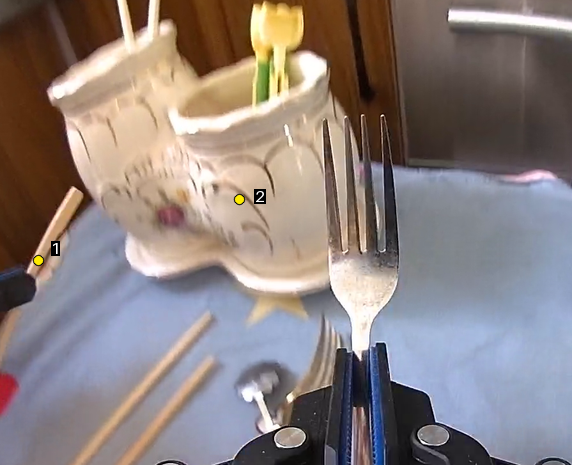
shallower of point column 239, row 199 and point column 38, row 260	point column 239, row 199
